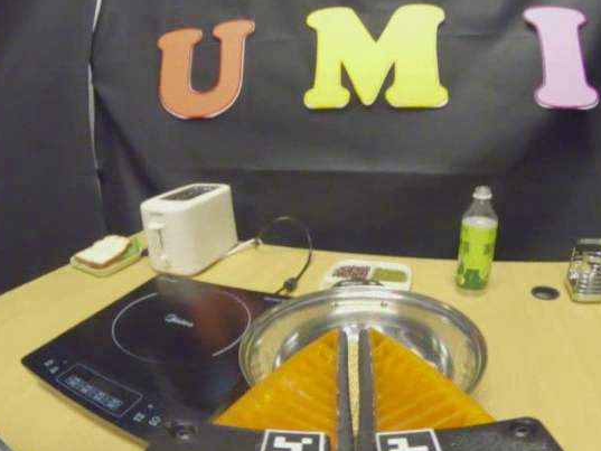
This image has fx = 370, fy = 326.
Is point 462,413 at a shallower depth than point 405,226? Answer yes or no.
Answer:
yes
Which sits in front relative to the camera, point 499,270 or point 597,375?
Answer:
point 597,375
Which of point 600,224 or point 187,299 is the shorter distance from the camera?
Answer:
point 187,299
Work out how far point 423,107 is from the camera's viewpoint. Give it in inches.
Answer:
30.5
